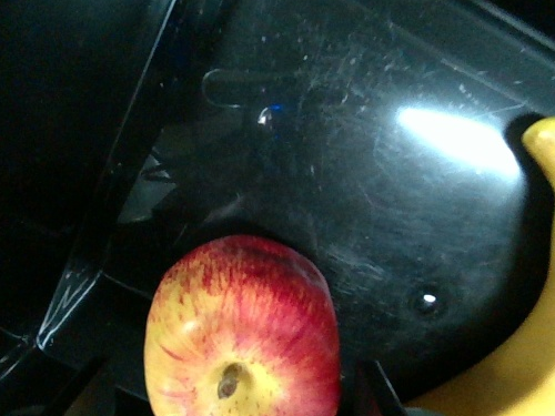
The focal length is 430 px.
Question: If the photo were rotated 180 degrees, would the banana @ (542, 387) be to the right or left of the apple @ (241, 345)?
Answer: Left.

Question: If a scanner swept across the photo starting from its left edge, which would it reach first, the apple or the banana?
Answer: The apple.

